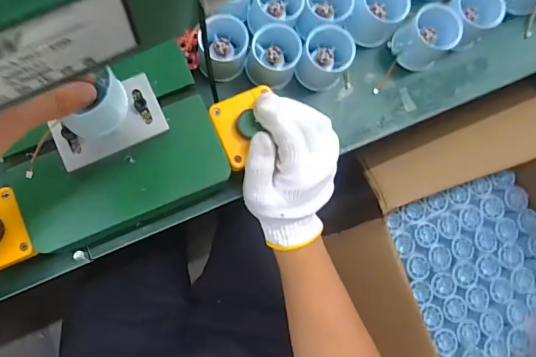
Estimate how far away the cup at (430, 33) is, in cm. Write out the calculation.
Opposite edges: (398, 66), (455, 10)
True size ≈ 8.8 cm
Apparent size = √((455 − 398)² + (66 − 10)²) = 80 px
Focal length ≈ 410 px
Distance from the camera = focal length × true size / apparent size = 410 × 8.8 / 80 = 45.1 cm
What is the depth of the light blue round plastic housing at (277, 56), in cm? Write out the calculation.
Opposite edges: (282, 23), (264, 85)
True size ≈ 6.9 cm
Apparent size = √((282 − 264)² + (85 − 23)²) = 65 px
Distance from the camera = focal length × true size / apparent size = 410 × 6.9 / 65 = 43.5 cm
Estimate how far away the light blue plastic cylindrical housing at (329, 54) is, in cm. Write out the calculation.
Opposite edges: (340, 26), (308, 90)
True size ≈ 7.8 cm
Apparent size = √((340 − 308)² + (90 − 26)²) = 72 px
Distance from the camera = focal length × true size / apparent size = 410 × 7.8 / 72 = 44.4 cm
